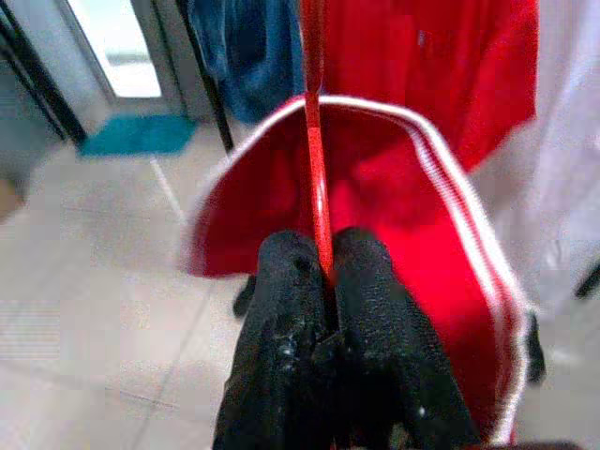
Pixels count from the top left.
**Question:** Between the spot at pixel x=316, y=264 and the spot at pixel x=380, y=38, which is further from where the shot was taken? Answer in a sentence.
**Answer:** That's the spot at pixel x=380, y=38.

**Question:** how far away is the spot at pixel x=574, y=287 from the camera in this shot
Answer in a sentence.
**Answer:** The spot at pixel x=574, y=287 sits about 64.8 cm away.

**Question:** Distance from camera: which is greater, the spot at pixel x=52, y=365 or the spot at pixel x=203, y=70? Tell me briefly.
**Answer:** The spot at pixel x=52, y=365, I'd say.

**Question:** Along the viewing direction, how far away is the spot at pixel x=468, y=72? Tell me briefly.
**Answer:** About 44.6 cm.

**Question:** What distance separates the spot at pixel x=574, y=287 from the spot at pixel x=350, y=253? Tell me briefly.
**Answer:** 73.7 cm or so.

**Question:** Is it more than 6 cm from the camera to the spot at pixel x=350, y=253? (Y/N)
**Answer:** Y

